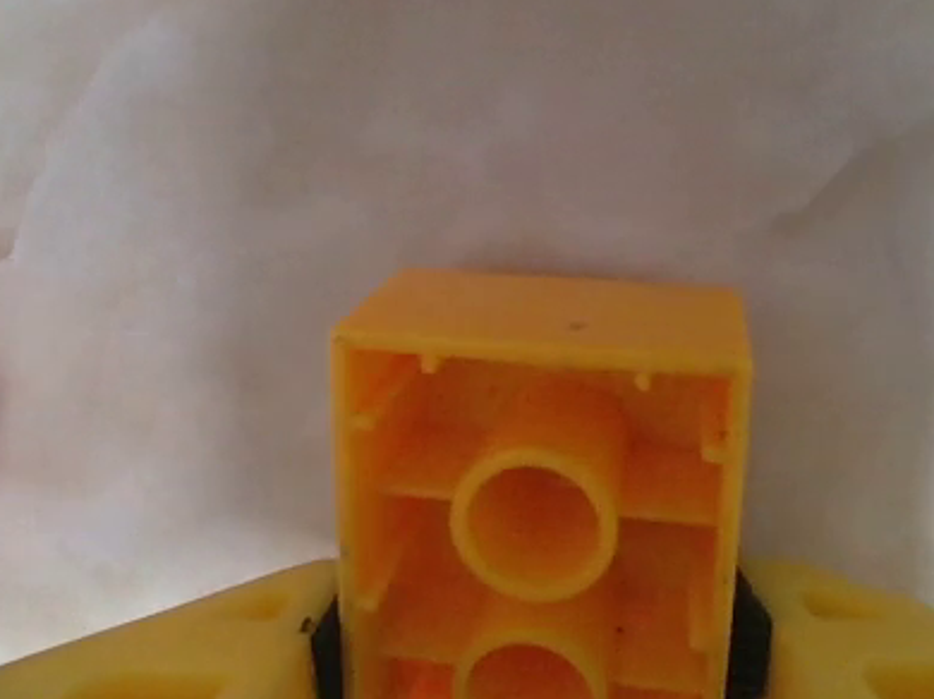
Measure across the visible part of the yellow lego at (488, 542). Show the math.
Physical size ~ 3.3 cm
Edges: (341, 542), (736, 542)
Size in the image = 736 - 341 = 395 px
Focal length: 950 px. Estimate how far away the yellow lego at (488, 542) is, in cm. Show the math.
Depth = focal length * physical size / size in the image = 950 * 3.3 / 395 = 7.9 cm
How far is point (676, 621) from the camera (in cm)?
8.5
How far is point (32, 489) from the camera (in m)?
0.108
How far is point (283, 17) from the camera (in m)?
0.090
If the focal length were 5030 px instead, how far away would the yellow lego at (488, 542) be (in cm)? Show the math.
Depth = focal length * physical size / size in the image = 5030 * 3.3 / 395 = 42.0 cm
